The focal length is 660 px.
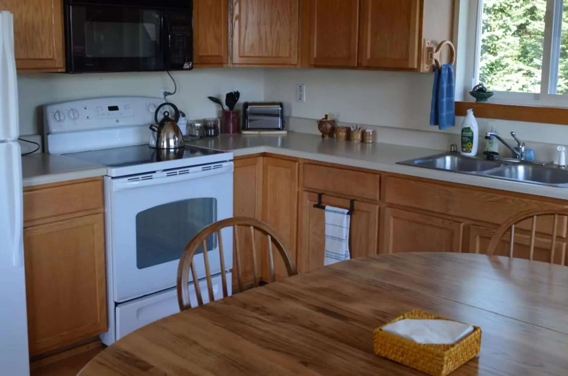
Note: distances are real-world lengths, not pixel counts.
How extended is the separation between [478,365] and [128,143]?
271cm

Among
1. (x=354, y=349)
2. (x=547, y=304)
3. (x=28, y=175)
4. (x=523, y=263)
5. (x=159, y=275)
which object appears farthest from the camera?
(x=159, y=275)

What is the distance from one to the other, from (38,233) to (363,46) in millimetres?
1909

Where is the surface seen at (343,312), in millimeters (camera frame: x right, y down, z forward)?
(139, 292, 1582)

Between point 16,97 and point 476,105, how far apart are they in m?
2.24

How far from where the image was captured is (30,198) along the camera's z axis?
2.72 metres

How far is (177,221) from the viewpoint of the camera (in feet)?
10.9

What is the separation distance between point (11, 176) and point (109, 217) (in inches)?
23.6

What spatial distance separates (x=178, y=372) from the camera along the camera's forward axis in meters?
1.28

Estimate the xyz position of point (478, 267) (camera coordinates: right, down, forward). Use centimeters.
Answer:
(56, 23, 193)

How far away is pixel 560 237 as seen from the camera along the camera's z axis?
2.66 meters

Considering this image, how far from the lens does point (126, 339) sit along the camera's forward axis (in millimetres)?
1427

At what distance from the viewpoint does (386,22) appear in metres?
3.41

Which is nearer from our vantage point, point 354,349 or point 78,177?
point 354,349

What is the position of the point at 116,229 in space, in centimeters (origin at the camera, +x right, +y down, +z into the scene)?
(-77, 19, 302)

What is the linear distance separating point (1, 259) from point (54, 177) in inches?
16.6

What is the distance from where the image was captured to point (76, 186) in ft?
9.46

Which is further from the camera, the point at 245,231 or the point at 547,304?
the point at 245,231

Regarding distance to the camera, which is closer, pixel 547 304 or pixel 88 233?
pixel 547 304

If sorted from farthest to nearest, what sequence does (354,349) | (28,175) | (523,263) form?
(28,175)
(523,263)
(354,349)

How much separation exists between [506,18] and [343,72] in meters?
1.01

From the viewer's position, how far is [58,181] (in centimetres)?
281

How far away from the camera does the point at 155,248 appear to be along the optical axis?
3.23m
